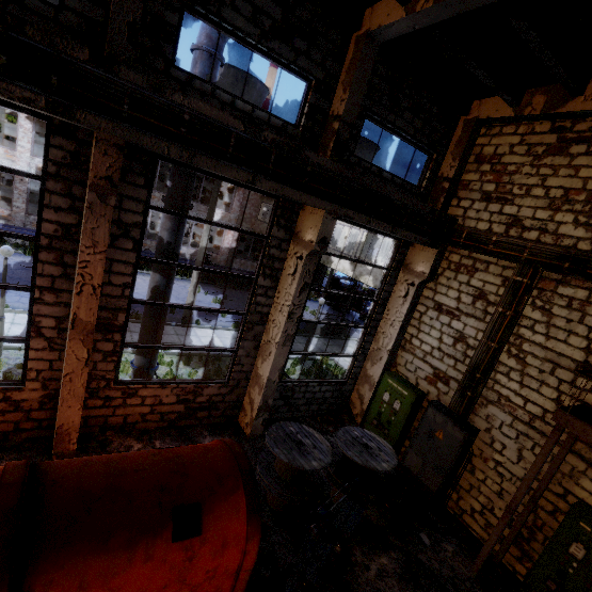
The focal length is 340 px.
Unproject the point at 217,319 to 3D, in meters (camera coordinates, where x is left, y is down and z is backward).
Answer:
(4.48, 1.37, -19.09)

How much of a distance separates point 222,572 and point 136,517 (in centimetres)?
164

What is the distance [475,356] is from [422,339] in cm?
171

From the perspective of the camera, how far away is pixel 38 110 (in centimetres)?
494

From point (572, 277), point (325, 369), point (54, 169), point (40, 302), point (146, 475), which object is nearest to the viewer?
point (146, 475)

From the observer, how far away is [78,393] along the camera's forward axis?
6543mm

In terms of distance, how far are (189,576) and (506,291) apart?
8.97m

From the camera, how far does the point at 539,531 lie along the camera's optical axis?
750 centimetres

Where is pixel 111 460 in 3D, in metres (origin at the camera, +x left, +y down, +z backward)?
(2.69, 2.39, -4.78)

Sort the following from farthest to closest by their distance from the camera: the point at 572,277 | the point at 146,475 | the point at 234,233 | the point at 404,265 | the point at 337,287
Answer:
1. the point at 337,287
2. the point at 234,233
3. the point at 404,265
4. the point at 572,277
5. the point at 146,475

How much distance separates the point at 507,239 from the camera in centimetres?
898

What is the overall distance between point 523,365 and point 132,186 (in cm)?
956

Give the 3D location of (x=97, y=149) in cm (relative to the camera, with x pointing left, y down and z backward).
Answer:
(306, -223, -532)

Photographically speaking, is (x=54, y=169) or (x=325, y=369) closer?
(x=54, y=169)

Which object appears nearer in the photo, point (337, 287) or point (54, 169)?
point (54, 169)

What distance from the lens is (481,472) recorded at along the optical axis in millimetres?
8653

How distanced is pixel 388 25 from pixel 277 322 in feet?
21.8

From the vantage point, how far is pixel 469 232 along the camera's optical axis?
32.2ft

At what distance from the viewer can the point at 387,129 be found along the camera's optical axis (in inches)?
363

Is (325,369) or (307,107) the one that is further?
(325,369)

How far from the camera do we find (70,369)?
20.8ft

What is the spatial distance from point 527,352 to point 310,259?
18.6ft

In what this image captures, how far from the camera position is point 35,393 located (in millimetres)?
6884
